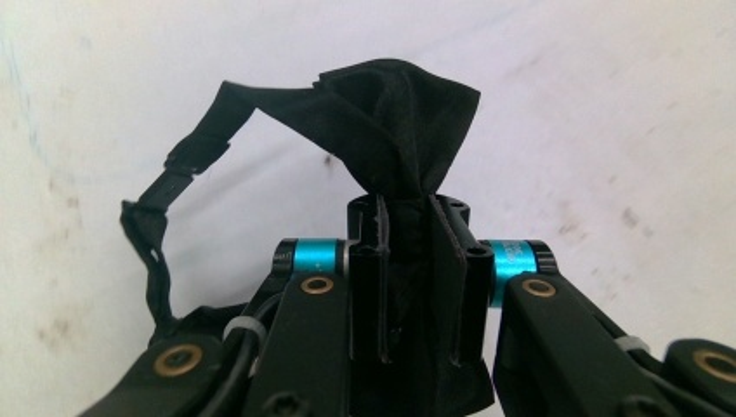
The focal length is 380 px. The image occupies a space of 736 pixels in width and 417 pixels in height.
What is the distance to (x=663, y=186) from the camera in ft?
0.614

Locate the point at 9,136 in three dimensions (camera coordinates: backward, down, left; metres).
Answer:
(-0.178, -0.034, 0.170)

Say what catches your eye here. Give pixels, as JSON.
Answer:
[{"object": "thin strap", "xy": [162, 205]}, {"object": "cloth", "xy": [394, 112]}]

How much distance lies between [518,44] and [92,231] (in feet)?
0.797

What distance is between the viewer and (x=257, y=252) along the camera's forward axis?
16.1cm

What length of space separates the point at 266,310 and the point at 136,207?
119 millimetres

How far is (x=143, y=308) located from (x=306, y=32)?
16.7 cm

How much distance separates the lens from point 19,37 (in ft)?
0.669

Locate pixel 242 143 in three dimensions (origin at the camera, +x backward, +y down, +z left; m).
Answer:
(-0.184, -0.032, 0.061)

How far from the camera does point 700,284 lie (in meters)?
0.167

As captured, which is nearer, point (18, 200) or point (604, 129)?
point (18, 200)

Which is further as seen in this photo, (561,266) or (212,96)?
(212,96)

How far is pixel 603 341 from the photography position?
5.7cm

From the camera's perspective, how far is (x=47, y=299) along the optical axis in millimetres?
148

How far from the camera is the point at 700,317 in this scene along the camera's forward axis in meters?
0.161

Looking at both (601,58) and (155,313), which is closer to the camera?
(155,313)

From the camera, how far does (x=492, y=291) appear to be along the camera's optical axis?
0.079 m
